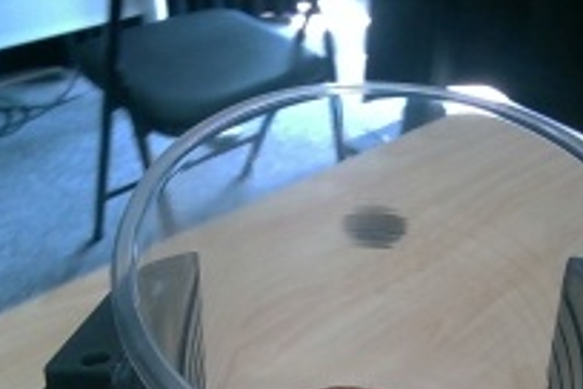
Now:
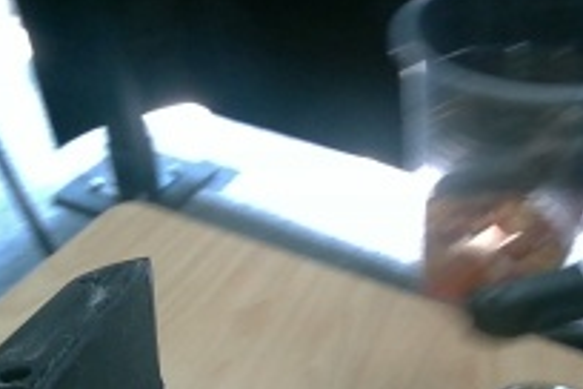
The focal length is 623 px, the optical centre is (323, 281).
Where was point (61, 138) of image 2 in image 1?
[372, 94]
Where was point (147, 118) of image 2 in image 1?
[449, 89]
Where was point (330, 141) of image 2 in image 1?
out of view
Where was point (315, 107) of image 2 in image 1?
out of view
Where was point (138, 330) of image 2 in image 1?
on the gripper
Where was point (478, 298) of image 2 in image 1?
moved
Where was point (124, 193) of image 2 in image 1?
hidden
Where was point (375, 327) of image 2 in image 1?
out of view
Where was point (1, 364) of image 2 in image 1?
on the gripper
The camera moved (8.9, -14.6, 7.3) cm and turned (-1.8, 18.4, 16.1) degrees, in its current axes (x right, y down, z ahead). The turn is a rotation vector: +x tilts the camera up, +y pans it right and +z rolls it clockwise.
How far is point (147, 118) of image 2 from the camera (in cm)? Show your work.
Match in image 1: (449, 89)
Lens distortion: small
Without the rotation = (449, 89) rotated by (1.8, -18.4, -16.1) degrees = (188, 68)
Disparity in y = 68 − 118 = -50 px
Pixels from centre = 68 − 281 = -213 px
Depth = (focal length × move down − pixels from centre × move ahead) / disparity = (623 × (-14.6) − (-213) × 7.3) / (-50) = (-9095.8 − (-1554.9)) / (-50) = -7540.9 / (-50) = 150.8 cm
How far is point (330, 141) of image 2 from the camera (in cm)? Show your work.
Match in image 1: out of view, so can't triangulate
Depth ≈ 145.6 cm
